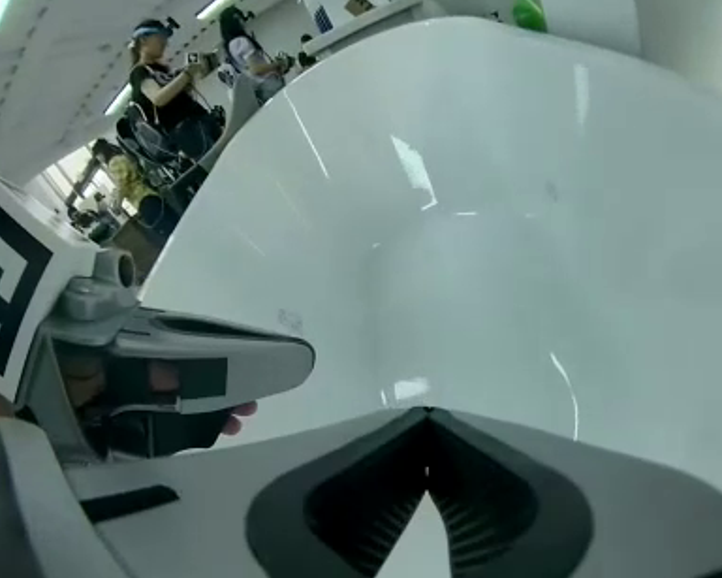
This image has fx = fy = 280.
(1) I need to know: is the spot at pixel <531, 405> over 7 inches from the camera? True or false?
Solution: True.
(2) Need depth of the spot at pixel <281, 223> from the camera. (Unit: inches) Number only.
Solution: 25.1
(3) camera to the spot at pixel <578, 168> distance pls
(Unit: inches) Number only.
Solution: 10.1
